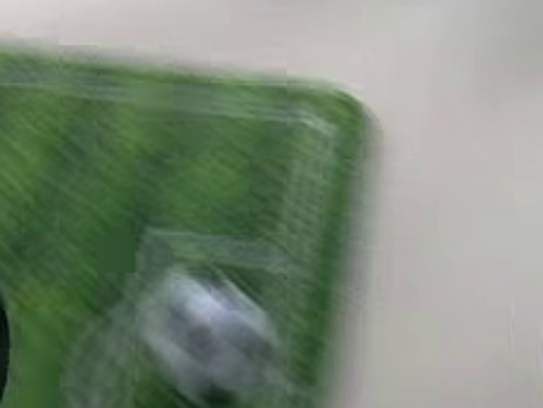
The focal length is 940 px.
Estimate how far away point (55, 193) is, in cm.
23.2
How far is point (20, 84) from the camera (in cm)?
26.2
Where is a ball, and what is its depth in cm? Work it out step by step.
Pixel: (205, 335)
Opposite edges: (164, 377), (245, 296)
Span in the image = sqrt((245 - 164)^2 + (377 - 296)^2) = 115 px
Actual span ≈ 2.5 cm
Distance = focal length * actual span / span in the image = 940 * 2.5 / 115 = 20.4 cm
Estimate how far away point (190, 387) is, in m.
0.190
